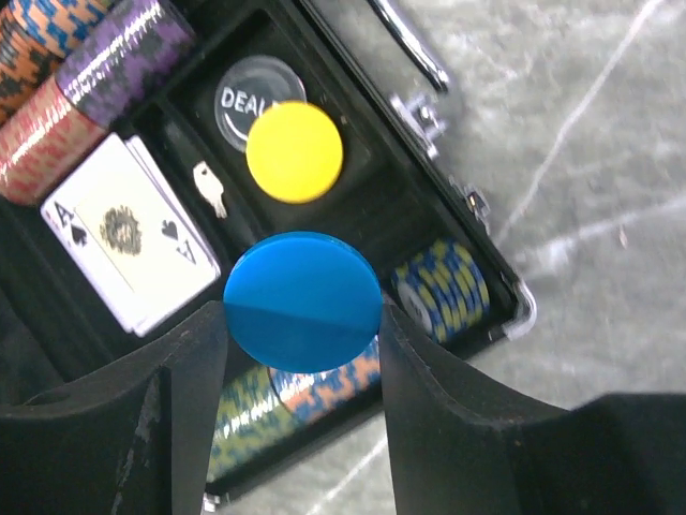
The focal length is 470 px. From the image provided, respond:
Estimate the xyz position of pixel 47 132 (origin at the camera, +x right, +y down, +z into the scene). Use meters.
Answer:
(-0.152, -0.064, 0.230)

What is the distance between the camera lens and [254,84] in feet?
0.792

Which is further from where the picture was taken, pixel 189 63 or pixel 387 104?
pixel 189 63

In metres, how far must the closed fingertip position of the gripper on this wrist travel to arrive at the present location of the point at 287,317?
0.008

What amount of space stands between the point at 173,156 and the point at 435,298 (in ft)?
0.537

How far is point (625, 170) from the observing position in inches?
9.02

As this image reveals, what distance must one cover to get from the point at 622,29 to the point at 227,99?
0.639ft

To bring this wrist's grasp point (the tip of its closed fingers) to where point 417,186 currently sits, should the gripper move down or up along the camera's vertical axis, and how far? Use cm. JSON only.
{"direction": "up", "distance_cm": 5.0}

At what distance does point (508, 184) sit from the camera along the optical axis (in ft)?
0.785

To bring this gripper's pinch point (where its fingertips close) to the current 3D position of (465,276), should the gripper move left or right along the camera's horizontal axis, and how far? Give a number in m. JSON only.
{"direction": "right", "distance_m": 0.066}

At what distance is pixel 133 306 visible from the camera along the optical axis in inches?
10.00

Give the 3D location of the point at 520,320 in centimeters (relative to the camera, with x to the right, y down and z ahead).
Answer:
(7.9, 2.8, 21.2)

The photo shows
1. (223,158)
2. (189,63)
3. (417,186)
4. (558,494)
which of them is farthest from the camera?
(223,158)

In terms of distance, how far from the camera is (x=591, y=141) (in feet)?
0.755

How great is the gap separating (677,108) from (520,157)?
7.1 centimetres

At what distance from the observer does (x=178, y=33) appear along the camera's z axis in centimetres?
21.8

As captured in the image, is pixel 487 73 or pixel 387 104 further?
pixel 487 73

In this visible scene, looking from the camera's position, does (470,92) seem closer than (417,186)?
No

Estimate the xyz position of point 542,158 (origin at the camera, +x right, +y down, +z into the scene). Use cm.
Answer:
(9.9, -4.9, 23.5)

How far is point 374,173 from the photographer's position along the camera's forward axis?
227mm

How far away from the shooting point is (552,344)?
0.246 m

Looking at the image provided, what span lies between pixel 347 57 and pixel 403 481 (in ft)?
0.579

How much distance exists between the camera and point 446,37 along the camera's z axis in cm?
23.5

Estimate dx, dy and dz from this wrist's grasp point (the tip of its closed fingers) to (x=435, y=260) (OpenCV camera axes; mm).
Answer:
(55, -17, 64)

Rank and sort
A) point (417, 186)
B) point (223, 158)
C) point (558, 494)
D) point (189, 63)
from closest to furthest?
point (558, 494) → point (417, 186) → point (189, 63) → point (223, 158)

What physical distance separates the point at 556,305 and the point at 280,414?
5.92 inches

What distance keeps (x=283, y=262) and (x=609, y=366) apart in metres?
0.194
